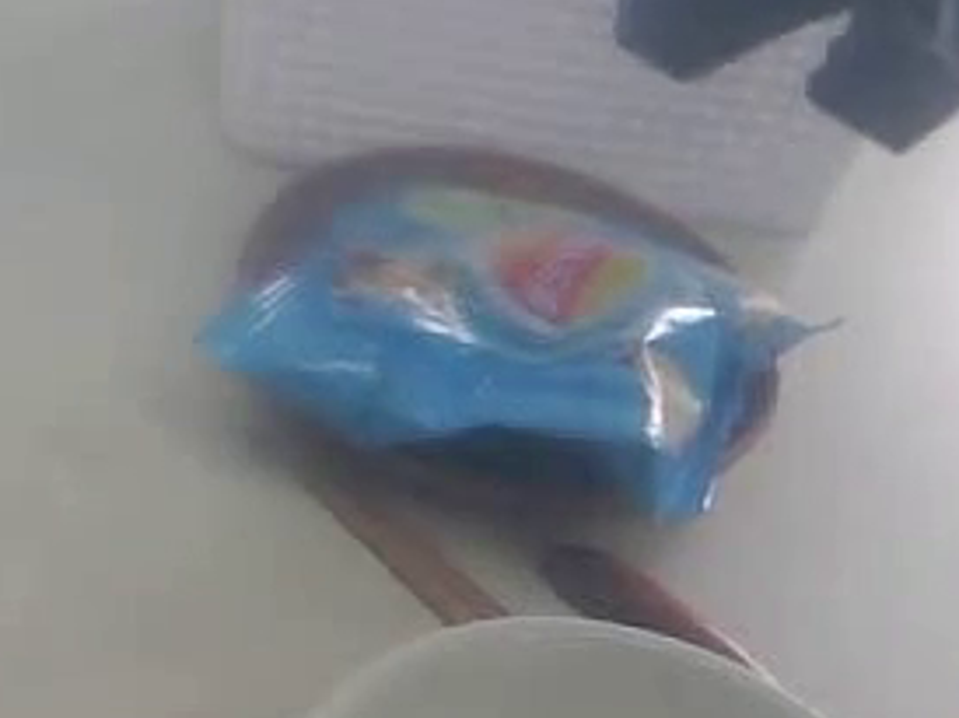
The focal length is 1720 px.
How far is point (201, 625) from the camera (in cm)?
42.4
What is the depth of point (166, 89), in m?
0.604
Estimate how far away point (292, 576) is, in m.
0.442
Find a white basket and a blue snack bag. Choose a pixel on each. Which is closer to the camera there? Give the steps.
White basket: pixel (397, 15), depth ≈ 53.0 cm
Blue snack bag: pixel (523, 334), depth ≈ 43.4 cm
Comparison: 43.4 < 53.0
Closer: blue snack bag
